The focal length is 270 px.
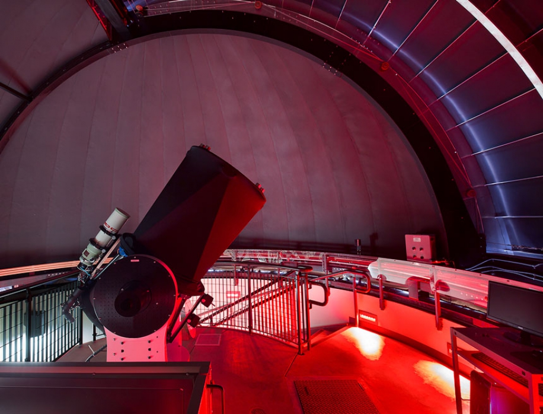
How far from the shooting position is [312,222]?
7.10m

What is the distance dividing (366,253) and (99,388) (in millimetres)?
6040

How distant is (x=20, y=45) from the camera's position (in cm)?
509

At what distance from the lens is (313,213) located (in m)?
7.09

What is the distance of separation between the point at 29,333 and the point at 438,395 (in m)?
5.06

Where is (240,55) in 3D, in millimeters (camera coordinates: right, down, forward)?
(-696, -3389, 6152)

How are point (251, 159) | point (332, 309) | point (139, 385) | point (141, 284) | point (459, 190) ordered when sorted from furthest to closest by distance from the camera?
point (251, 159)
point (332, 309)
point (459, 190)
point (141, 284)
point (139, 385)

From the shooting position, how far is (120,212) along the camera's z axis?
2.46 meters

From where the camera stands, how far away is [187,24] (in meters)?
5.38

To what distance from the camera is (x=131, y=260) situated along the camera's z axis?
6.38 ft

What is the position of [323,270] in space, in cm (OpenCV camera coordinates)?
(121, 145, 632)

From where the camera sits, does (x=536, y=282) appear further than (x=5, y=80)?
No

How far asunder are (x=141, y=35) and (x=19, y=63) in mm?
2365

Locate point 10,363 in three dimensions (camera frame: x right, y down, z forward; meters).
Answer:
(-1.06, 0.64, 1.12)

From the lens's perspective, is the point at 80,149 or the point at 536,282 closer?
the point at 536,282

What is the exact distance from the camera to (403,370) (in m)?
3.77

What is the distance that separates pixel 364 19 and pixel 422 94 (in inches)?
66.8

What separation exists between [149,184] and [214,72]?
3.42 metres

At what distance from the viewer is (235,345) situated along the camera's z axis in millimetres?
4441

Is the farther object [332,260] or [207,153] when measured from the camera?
[332,260]

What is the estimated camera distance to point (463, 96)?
4.58m

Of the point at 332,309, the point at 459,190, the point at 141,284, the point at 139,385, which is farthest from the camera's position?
the point at 332,309

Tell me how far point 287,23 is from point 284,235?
4770 millimetres
